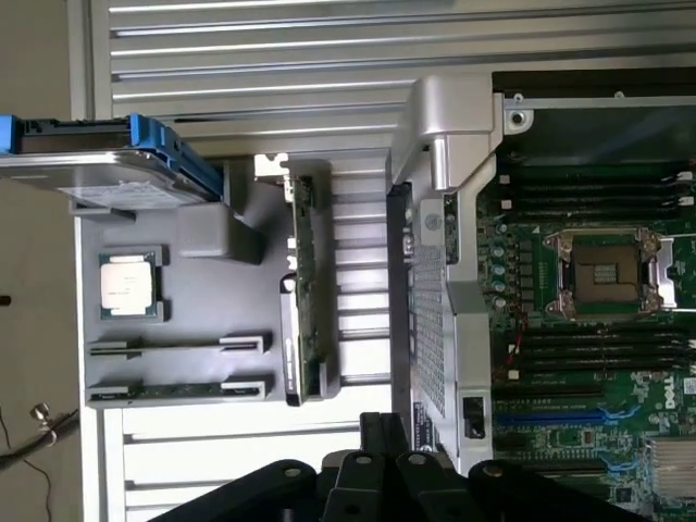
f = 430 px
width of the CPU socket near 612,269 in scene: 3.4 inches
